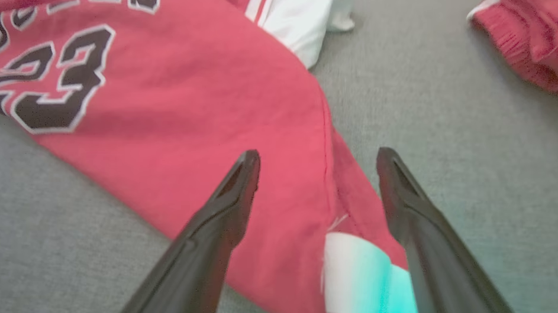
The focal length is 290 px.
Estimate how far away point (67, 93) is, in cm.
15.9
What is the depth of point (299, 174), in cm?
12.9
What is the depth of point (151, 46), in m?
0.172
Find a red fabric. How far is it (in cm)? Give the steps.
Position in the image: (204, 94)
Endpoints: (119, 198), (251, 21)
Apparent span = √((251 − 119)² + (198 − 21)²) = 221 px
True span ≈ 11.8 cm
Depth = focal length × true span ÷ apparent span = 290 × 11.8 ÷ 221 = 15.5 cm
